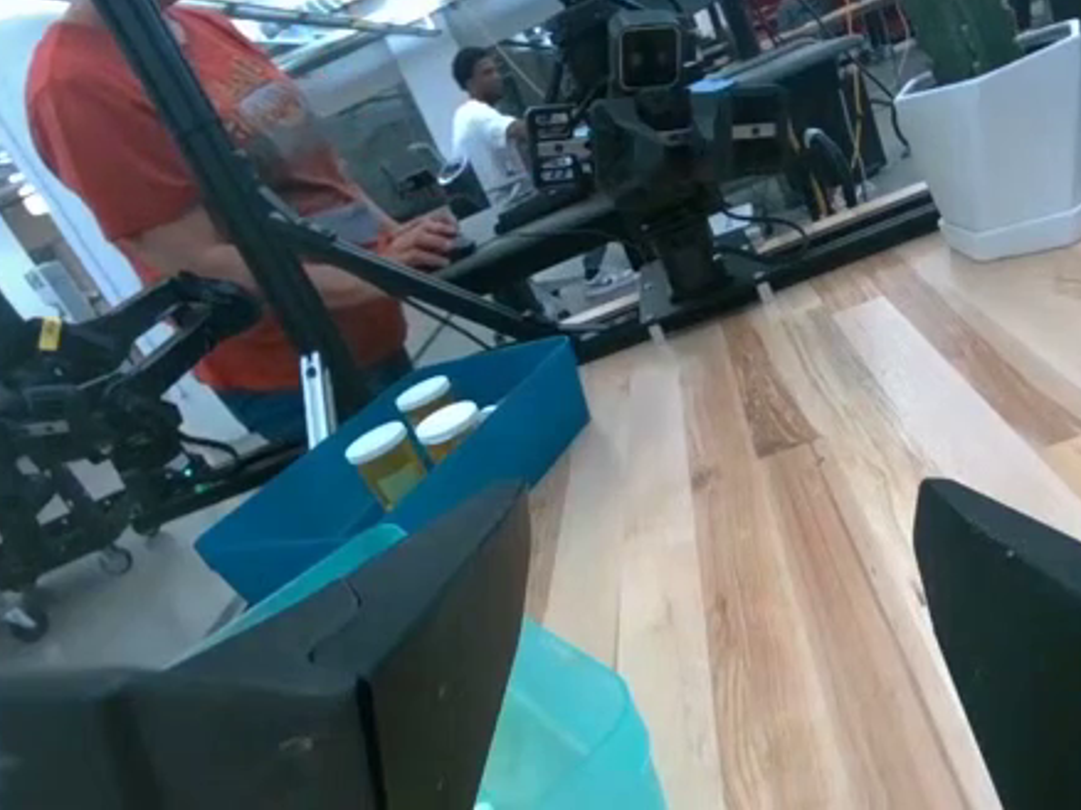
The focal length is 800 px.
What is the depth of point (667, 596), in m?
0.41
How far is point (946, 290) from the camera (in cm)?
60.8
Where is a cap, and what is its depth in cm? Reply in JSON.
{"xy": [373, 443], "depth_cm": 57.8}
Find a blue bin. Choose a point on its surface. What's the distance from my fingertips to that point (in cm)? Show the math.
Where the fingertips would meet: pixel (719, 502), depth ≈ 10.9 cm
Blue bin: pixel (314, 509), depth ≈ 61.8 cm
Ahead = object depth − fingertip depth = 61.8 − 10.9 = 50.9 cm
Right of the fingertips ≈ -26.5 cm
Down from the fingertips ≈ 9.3 cm
Total distance = √(ahead² + right² + down²) = √(50.9² + (-26.5)² + 9.3²) = 58.1 cm
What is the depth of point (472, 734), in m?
0.08
